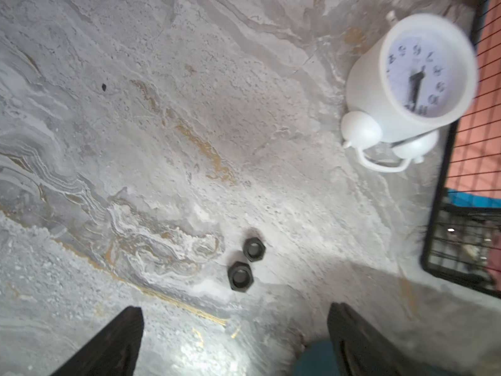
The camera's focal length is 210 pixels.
1. For a two-finger grasp, how wide is the nut at (240, 272)? A rough figure will do. Write numbers in words.
Two centimetres
